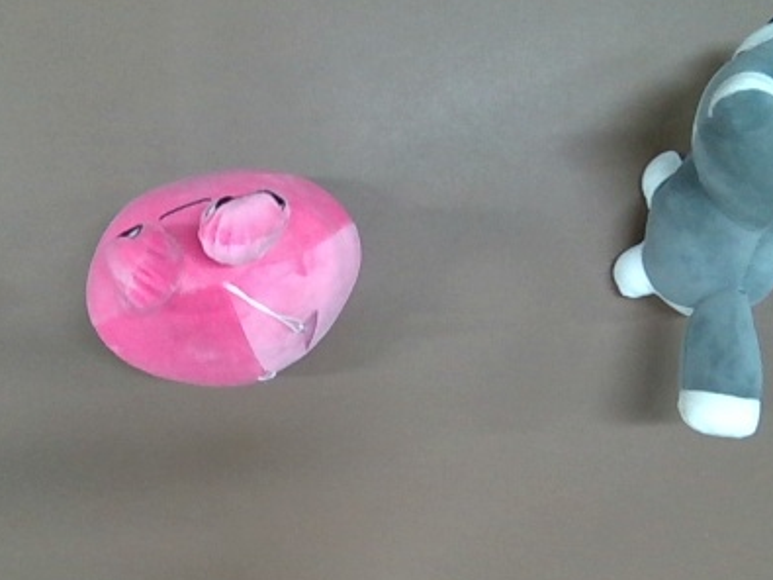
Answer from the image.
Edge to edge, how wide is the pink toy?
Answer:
17.7 cm
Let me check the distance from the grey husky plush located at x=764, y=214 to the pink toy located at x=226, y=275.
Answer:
33.9 cm
